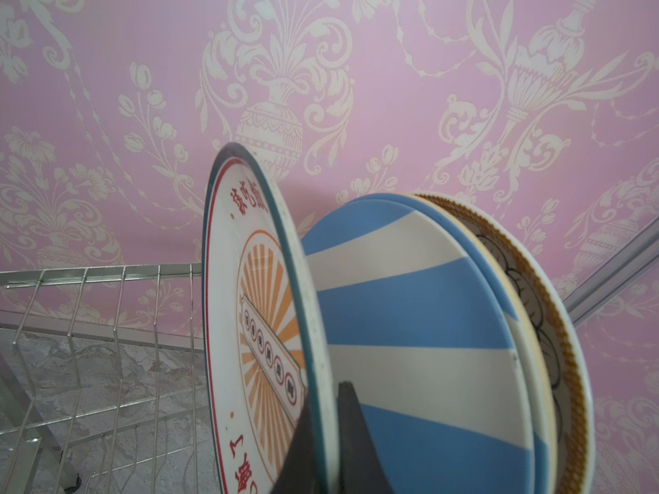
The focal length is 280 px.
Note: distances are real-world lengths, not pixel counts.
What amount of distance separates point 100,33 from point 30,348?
467 mm

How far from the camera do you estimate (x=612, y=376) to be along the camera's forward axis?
483 mm

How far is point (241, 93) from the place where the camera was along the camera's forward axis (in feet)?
1.017

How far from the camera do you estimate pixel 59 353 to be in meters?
0.450

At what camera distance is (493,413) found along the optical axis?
10.0 cm

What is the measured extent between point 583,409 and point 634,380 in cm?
55.1

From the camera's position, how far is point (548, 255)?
0.474 meters

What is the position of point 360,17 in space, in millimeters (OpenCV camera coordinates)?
(31, -215, 275)

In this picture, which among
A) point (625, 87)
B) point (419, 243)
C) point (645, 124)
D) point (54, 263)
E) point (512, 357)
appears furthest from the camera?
point (54, 263)

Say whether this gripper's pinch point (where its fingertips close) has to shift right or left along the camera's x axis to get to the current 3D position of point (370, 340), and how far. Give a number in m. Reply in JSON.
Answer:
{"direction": "right", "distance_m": 0.023}

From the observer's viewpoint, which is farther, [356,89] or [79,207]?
[79,207]

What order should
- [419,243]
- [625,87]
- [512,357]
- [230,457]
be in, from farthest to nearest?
[625,87] → [230,457] → [419,243] → [512,357]

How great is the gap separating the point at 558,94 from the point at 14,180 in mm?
688

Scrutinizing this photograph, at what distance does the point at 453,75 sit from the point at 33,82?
46.1 cm

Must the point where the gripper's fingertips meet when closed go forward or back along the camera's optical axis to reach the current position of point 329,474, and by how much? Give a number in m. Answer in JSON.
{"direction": "back", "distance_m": 0.032}

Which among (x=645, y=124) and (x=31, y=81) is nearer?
(x=31, y=81)

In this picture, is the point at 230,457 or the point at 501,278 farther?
the point at 230,457

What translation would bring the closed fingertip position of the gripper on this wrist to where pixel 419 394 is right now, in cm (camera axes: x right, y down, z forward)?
(4.1, 1.3, 3.0)

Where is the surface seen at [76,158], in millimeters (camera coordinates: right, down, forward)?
(-318, -104, 343)

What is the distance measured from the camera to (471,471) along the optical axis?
0.337 feet

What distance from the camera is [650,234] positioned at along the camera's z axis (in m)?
0.441

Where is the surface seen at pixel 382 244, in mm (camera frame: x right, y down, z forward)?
(30, -1, 158)

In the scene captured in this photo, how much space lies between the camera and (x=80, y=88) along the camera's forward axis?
0.982 feet

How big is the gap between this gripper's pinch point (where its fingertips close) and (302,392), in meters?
0.051

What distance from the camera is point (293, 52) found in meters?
0.290

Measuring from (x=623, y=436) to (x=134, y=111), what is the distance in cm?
83.6

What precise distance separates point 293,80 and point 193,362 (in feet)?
1.520
